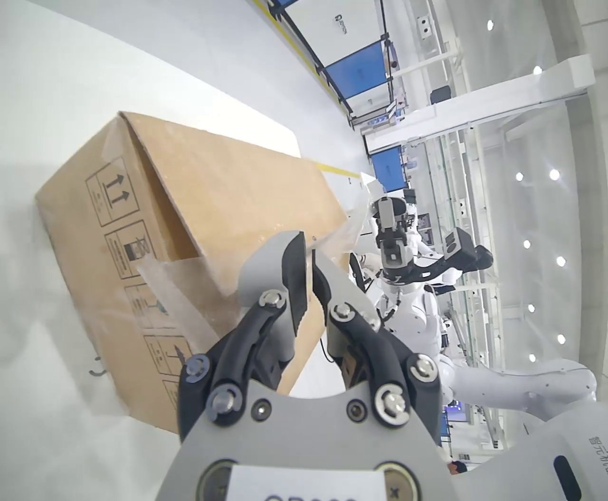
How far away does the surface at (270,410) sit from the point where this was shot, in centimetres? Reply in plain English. From where the picture was taken, the surface at (270,410) is about 5.9 cm away.
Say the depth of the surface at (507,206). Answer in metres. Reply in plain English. The estimated depth of the surface at (507,206) from the camera is 4.706 m.
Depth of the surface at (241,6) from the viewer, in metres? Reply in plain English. Measured from the camera, the surface at (241,6) is 1.639 m away.
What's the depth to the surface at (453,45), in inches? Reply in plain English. Seen from the camera, the surface at (453,45) lies at a depth of 156.6 in.
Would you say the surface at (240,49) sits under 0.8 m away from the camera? No.
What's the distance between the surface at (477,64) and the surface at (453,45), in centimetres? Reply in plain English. The distance of the surface at (477,64) from the surface at (453,45) is about 57.3 cm.
